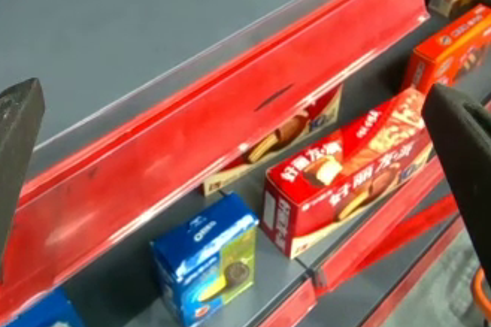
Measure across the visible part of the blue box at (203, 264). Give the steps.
Real size ≈ 10.8 cm
Edges: (163, 290), (254, 233)
Size in the image = √((254 - 163)² + (290 - 233)²) = 107 px
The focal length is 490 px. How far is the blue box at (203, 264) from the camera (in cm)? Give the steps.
Distance from the camera = focal length × real size / size in the image = 490 × 10.8 / 107 = 49.5 cm
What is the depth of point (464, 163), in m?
0.11
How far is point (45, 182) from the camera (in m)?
0.17
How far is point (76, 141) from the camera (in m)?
0.18
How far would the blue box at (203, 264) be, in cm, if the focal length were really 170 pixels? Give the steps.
Distance from the camera = focal length × real size / size in the image = 170 × 10.8 / 107 = 17.2 cm
